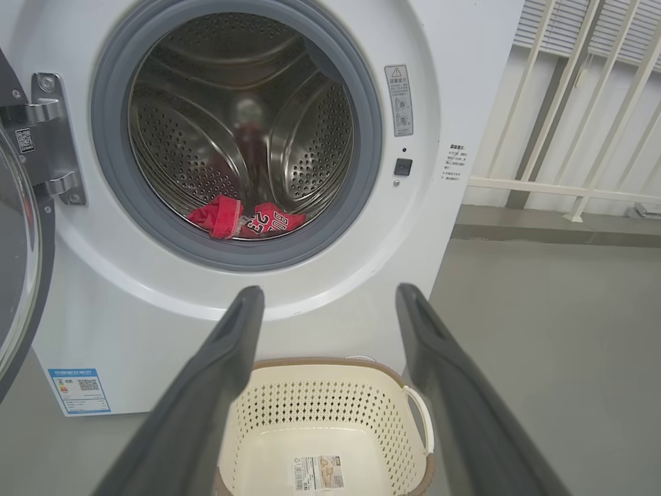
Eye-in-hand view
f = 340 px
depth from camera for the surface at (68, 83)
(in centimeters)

34.6 cm.

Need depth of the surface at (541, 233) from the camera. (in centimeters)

160.6 cm.

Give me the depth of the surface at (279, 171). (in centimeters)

78.1 cm.

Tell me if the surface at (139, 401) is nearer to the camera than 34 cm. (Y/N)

N.

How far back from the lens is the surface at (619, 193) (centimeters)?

170.6 cm.

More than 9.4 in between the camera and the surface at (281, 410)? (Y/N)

Y.

